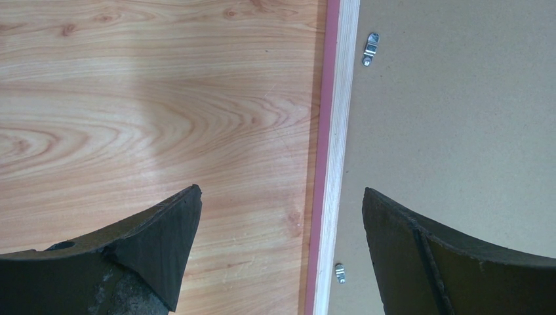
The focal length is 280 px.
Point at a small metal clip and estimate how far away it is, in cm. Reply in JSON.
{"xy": [369, 52], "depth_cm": 22.2}
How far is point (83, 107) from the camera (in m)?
0.180
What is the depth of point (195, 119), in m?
0.202
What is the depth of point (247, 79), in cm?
20.5
